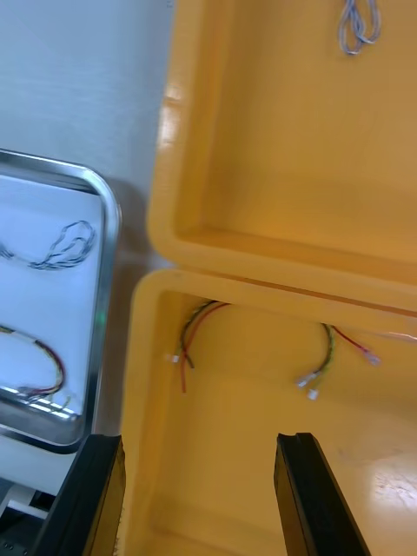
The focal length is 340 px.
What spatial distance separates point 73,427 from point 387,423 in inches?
10.91

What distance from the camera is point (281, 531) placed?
12.53 inches

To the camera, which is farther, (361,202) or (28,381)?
(28,381)

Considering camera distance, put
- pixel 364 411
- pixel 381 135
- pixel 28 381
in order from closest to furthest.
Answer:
pixel 381 135
pixel 364 411
pixel 28 381

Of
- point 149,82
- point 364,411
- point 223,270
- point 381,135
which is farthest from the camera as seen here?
point 364,411

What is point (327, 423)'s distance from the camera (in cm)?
28.7

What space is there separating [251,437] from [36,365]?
0.214 metres

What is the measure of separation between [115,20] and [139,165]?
0.345ft

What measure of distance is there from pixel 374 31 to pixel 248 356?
9.68 inches

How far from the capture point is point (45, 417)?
1.094 ft

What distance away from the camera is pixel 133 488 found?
0.861ft

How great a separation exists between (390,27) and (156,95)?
162mm

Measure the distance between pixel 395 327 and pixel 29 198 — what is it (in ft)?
0.966

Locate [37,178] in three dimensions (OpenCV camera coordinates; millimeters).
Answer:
(-137, -83, 286)

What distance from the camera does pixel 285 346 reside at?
0.279 meters

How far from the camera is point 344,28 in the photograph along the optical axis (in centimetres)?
22.1

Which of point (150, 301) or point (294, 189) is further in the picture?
point (294, 189)

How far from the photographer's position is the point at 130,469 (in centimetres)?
25.8

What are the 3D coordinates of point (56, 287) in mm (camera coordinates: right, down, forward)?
(-130, 8, 307)

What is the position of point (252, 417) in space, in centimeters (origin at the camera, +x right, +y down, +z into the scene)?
(4.5, 12.2, 29.9)

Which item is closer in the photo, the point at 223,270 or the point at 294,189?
the point at 223,270

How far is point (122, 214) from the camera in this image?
283 millimetres

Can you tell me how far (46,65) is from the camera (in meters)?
0.269
